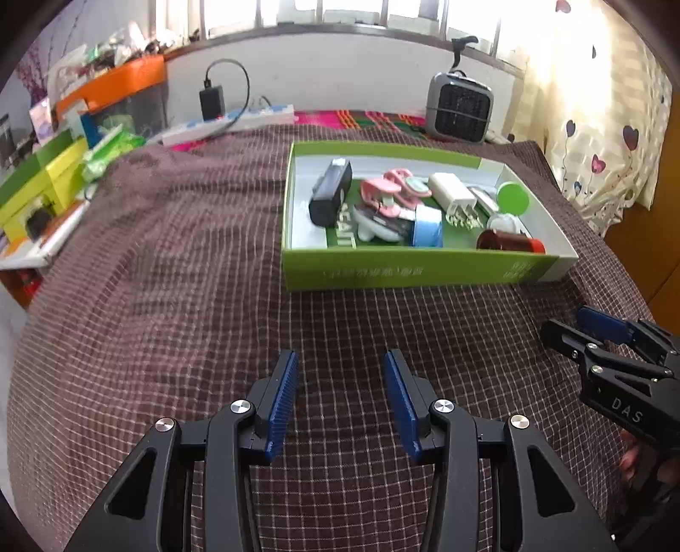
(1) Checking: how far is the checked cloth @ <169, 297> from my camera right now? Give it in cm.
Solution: 15.0
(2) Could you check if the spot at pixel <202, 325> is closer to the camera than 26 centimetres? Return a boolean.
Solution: True
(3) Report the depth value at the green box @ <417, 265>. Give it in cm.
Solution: 14.3
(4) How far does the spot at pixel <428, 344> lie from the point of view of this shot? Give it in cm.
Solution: 14.0
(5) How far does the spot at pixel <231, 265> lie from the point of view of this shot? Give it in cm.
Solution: 16.7
